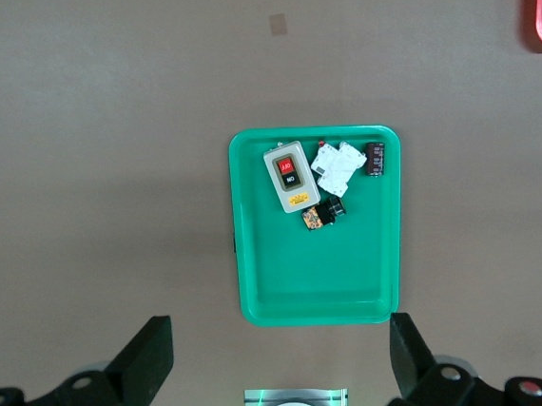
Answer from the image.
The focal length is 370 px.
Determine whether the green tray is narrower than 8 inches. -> No.
